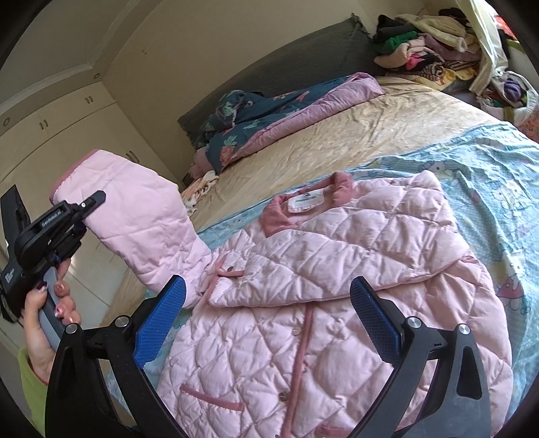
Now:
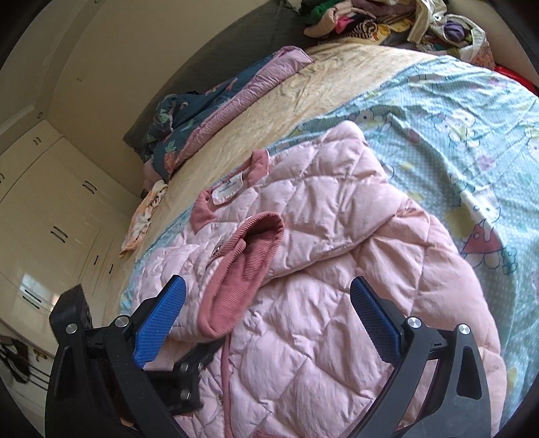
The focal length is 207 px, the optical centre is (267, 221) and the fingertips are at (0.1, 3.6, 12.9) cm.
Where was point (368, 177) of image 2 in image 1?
[446, 225]
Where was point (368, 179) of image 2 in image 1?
[446, 227]
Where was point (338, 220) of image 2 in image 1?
[422, 255]
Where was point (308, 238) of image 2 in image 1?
[398, 265]
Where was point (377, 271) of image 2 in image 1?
[445, 298]
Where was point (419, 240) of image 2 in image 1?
[474, 280]
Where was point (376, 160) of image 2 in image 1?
[451, 213]
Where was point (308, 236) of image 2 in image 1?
[397, 262]
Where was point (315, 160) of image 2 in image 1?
[406, 200]
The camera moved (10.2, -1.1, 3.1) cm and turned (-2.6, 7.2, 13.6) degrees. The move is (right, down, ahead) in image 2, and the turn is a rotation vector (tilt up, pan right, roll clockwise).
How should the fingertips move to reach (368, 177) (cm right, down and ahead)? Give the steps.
In image 1: (446, 225)
Lens distortion: too large to triangulate
Depth ≈ 20.2 cm
Right of the camera ≈ 10.9 cm
Down from the camera ≈ -4.8 cm
From the fingertips = (right, down, depth) - fingertips = (10.9, -4.8, 20.2) - (0.1, 3.6, 12.9) = (10.8, -8.4, 7.3) cm
If I closed now, would that point be between the fingertips? no
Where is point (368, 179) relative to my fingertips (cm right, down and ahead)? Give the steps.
In image 1: (446, 227)
Lens distortion: too large to triangulate
Depth ≈ 20.0 cm
Right of the camera ≈ 10.7 cm
Down from the camera ≈ -4.5 cm
From the fingertips = (right, down, depth) - fingertips = (10.7, -4.5, 20.0) - (0.1, 3.6, 12.9) = (10.6, -8.1, 7.1) cm
If I closed now, would that point be between the fingertips? no
